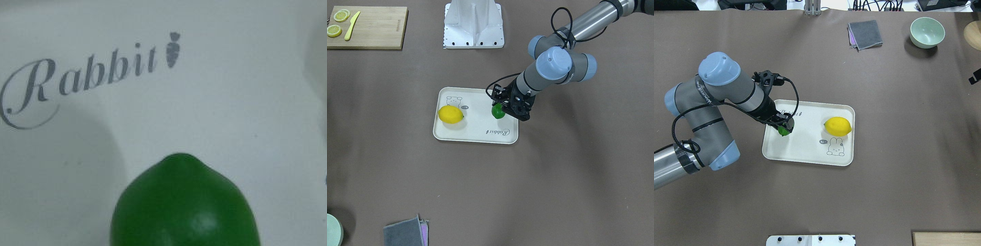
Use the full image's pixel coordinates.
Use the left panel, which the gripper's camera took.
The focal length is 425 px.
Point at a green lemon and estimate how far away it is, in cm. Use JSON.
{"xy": [184, 218], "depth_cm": 12.8}
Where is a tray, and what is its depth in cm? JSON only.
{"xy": [229, 21], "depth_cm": 21.8}
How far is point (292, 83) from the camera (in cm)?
23.4
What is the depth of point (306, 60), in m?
0.24
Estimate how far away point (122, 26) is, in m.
0.20
